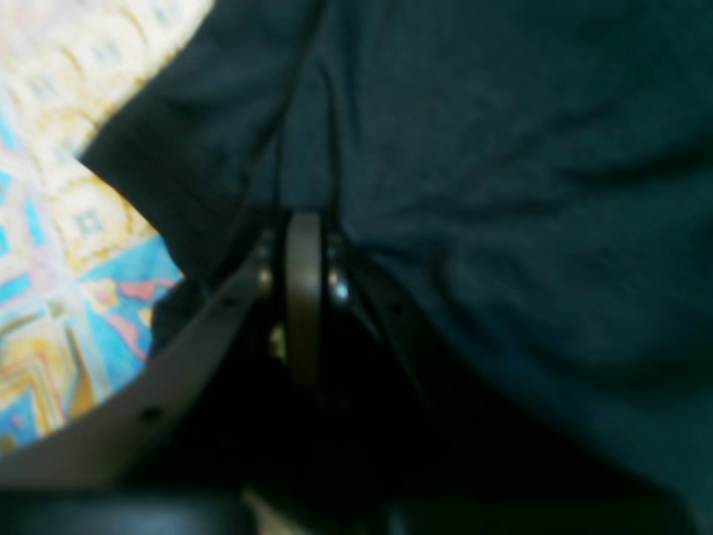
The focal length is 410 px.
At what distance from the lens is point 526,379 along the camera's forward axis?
11.9 cm

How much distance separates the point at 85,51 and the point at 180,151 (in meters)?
0.056

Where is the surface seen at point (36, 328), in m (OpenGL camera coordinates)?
(-0.119, -0.023, -0.138)

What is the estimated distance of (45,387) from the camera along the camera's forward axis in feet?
0.450

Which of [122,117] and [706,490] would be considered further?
[122,117]

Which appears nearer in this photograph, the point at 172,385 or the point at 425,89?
the point at 172,385

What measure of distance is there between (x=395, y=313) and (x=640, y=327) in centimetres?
7.9

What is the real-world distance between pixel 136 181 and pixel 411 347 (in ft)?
0.395

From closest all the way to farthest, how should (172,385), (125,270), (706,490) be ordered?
(172,385), (706,490), (125,270)

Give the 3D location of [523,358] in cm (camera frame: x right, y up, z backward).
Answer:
(4.6, -2.5, -12.0)

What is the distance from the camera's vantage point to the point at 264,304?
0.290 ft

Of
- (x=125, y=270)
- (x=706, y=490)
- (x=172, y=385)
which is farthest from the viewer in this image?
(x=125, y=270)

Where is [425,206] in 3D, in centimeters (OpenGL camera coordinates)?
(2.0, 1.8, -12.5)

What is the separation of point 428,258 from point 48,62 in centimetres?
16.0

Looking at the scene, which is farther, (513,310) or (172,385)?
(513,310)

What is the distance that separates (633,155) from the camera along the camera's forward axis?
121mm

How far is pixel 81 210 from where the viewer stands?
5.50 inches

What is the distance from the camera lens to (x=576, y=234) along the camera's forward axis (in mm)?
122

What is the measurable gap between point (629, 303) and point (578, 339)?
1.6 cm

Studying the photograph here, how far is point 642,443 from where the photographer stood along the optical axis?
0.114 meters

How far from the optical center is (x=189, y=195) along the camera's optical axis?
0.139 meters

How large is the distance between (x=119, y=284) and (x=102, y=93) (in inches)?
2.83

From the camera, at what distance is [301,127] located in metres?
0.130
